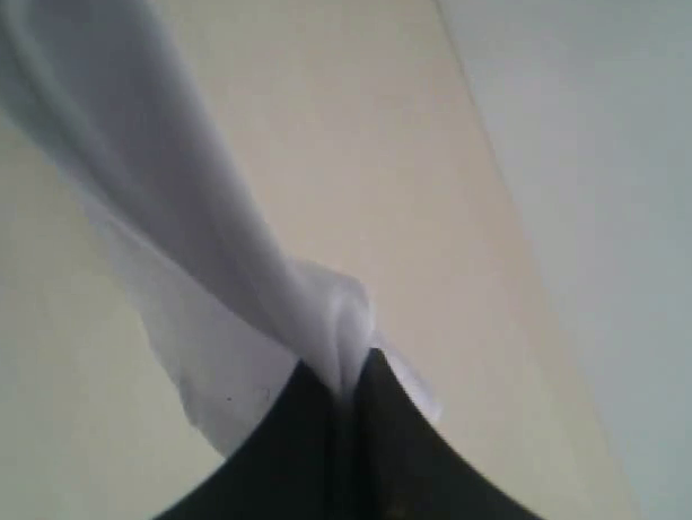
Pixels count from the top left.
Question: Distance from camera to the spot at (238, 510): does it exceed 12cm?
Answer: nope

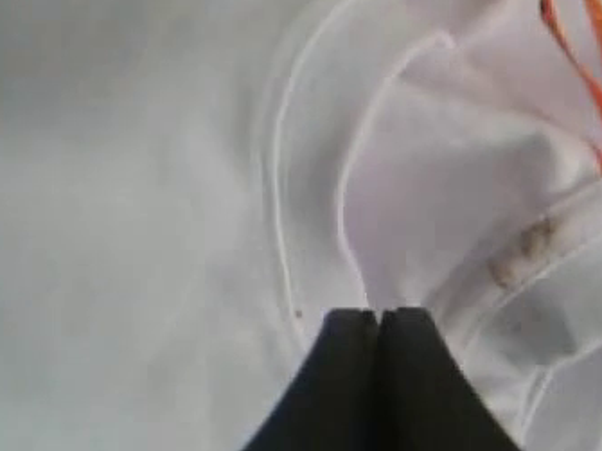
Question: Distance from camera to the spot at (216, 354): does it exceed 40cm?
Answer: nope

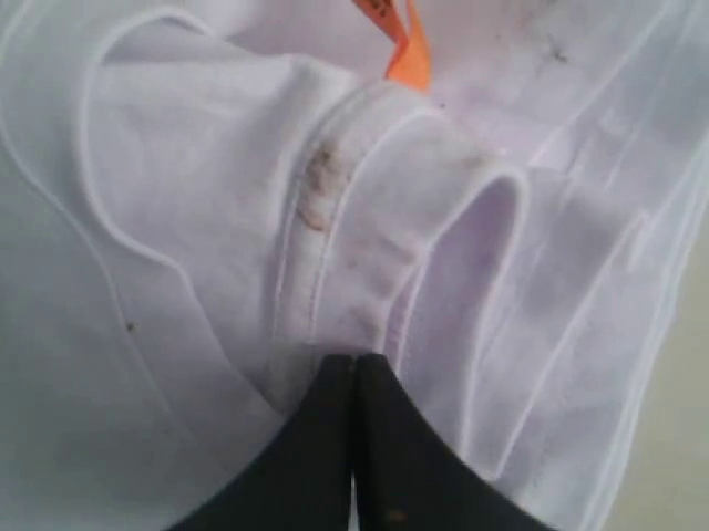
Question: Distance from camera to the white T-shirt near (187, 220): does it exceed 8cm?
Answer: yep

